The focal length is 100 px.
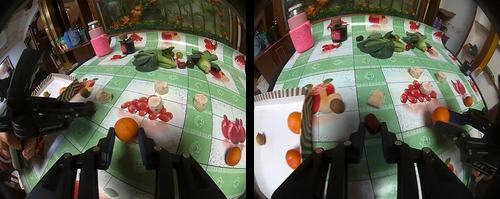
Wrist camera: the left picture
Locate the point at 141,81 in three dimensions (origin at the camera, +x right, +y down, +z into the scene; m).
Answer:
(0.043, -0.043, 0.227)

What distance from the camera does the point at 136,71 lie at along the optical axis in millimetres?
259

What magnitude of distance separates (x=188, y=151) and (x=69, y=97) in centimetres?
29.1

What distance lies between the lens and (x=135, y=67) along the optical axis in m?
0.277

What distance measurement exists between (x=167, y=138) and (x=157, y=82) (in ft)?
0.363

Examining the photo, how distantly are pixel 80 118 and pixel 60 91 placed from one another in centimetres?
11.3

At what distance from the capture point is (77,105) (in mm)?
181

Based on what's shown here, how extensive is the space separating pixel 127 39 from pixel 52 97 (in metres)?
0.362

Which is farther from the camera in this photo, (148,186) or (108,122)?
(108,122)

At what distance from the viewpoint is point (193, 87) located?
6.91 inches

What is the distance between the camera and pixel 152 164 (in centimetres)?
5.9

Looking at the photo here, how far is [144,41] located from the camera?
41.9 cm

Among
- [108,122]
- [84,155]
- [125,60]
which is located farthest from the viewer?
[125,60]

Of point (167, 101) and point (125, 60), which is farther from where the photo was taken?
point (125, 60)

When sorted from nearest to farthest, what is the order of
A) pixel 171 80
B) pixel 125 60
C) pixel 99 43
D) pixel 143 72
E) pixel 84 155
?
1. pixel 84 155
2. pixel 171 80
3. pixel 143 72
4. pixel 125 60
5. pixel 99 43

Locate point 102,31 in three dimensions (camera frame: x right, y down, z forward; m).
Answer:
(-0.094, -0.307, 0.354)

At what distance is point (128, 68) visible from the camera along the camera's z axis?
28.1 centimetres

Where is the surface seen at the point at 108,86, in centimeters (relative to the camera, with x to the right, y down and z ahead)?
(-3.7, -3.2, 24.2)

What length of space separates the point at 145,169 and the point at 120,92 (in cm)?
16.0

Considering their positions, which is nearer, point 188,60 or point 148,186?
point 148,186

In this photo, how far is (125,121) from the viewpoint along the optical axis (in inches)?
4.41

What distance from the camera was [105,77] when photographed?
275mm

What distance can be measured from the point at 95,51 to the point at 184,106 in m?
0.440
